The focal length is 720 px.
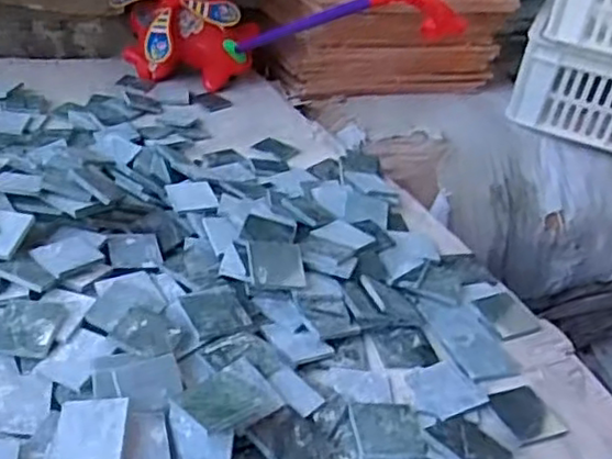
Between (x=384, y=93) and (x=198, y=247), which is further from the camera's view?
(x=384, y=93)

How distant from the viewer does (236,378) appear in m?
0.538

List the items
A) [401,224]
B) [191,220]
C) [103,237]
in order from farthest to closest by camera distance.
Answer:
[401,224] > [191,220] > [103,237]

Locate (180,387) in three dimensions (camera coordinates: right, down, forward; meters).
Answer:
(-0.093, 0.117, 0.529)

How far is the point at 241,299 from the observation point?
618mm

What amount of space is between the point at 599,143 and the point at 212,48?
0.635 m

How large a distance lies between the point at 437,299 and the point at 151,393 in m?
0.309

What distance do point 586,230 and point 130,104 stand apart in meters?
0.730

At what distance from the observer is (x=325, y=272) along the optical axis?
0.661 m

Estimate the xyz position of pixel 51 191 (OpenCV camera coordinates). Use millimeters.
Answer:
(-236, -35, 640)

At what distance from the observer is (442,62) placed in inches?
48.09

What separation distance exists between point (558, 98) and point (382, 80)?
0.885ft

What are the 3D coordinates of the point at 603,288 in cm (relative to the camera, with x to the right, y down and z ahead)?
(49.7, 9.8, 129.8)

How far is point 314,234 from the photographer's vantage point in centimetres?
73.7

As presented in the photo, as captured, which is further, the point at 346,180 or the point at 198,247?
the point at 346,180

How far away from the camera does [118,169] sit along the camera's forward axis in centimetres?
74.5

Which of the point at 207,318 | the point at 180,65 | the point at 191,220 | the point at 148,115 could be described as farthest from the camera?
the point at 180,65

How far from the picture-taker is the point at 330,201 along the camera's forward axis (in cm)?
79.8

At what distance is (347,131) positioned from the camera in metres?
1.089

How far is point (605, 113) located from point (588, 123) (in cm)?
2.9

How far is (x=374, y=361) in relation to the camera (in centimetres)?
62.9

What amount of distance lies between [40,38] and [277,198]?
23.22 inches
